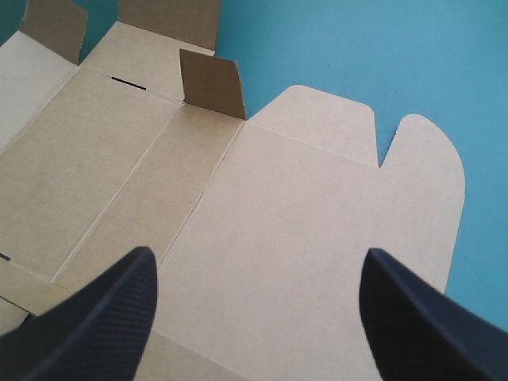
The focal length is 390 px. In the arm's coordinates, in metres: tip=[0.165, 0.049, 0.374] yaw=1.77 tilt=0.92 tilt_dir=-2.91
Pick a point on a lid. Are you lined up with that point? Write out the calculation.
Lid: pixel (302, 213)
Going straight down, the gripper lands at: (264, 373)
Error right in the image ≈ 0.045 m
Error up in the image ≈ 0.165 m
Image right, in the arm's axes = (cos(yaw), sin(yaw)) = (cos(1.77), sin(1.77)) = (-0.198, 0.980)
Image up, in the arm's axes = (-sin(yaw), cos(yaw)) = (-0.980, -0.198)
Move = error right × image right + error up × image up = 0.045 × (-0.198, 0.980) + 0.165 × (-0.980, -0.198) = (-0.171, 0.011) m
Target = tip + move = (0.165, 0.049) + (-0.171, 0.011) = (-0.006, 0.060) m
Distance to move = √((-0.171)² + 0.011²) = 0.171 m
Lined up (within 0.02 m)? 0.171 ≥ 0.02, so no
